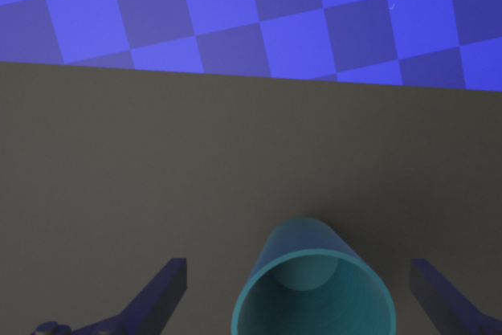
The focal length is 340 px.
Prompt: From the tips of the fingers, how far is it to the cup at x=312, y=288? (in cm) Roughly is fine.
Response: Around 15 centimeters

Prompt: How far should I advance the hand so its fingertips are level with the point at x=18, y=251? (in cm) Roughly is fine.
Response: Around 13 centimeters

Prompt: How far to go forward till I'm level with the point at x=376, y=39? (in cm) Roughly is fine.
Response: Around 13 centimeters

Prompt: Up or down, and how much, to bring the fingers in line with the point at x=376, y=39 in the wrist camera picture? (in cm) Roughly is fine.
Response: Up by 12 centimeters

Prompt: quick check: the point at x=18, y=251 left or right of the tool tip
Response: Left

Prompt: How far is the point at x=38, y=210 laterally from where the fingertips are? (in cm) Roughly is fine.
Response: Left by 19 centimeters

Prompt: In gripper-forward terms, how far away is the point at x=38, y=210 from the tips? (in cm) Roughly is fine.
Response: Around 13 centimeters

